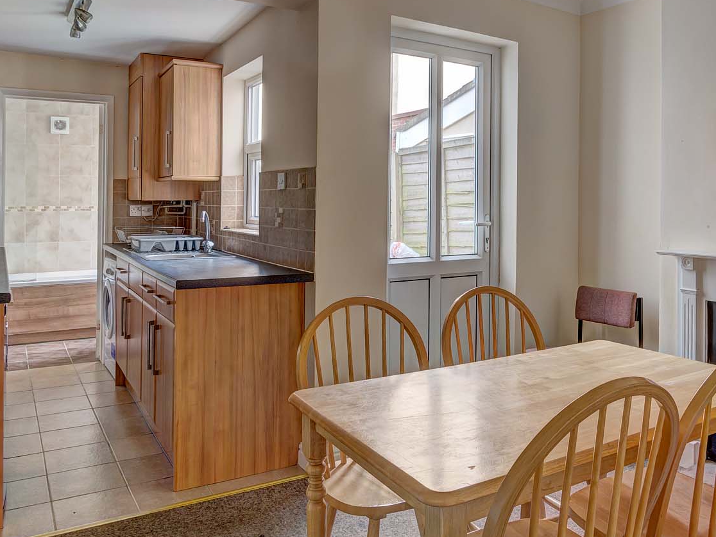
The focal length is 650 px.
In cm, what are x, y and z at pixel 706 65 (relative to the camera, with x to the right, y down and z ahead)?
(164, -95, 301)

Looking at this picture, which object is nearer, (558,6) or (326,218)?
(326,218)

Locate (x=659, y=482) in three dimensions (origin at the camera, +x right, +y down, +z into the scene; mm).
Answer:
(623, 442, 1291)

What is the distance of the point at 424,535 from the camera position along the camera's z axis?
3.91ft

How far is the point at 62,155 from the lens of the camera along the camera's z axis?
6992 millimetres

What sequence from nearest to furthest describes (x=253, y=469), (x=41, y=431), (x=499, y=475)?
(x=499, y=475) → (x=253, y=469) → (x=41, y=431)

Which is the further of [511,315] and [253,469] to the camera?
[511,315]

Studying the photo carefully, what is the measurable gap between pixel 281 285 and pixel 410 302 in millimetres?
844

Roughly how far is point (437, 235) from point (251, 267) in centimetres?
107

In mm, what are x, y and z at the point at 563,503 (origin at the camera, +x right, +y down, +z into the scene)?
(362, 414, 1106)

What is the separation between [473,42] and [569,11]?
692 millimetres

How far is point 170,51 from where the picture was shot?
5.02 meters

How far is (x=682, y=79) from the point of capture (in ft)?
10.2

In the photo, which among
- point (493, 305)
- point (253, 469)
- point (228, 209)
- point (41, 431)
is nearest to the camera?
point (493, 305)

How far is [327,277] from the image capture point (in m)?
3.09

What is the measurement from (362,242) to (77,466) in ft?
5.78

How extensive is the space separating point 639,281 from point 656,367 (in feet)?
5.51

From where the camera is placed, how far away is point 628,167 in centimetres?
365

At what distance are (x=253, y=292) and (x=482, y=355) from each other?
1.13m

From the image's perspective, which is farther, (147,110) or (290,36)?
(147,110)

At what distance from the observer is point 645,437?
1180 mm

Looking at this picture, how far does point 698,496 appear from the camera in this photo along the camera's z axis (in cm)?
140

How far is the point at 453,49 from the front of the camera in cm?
365
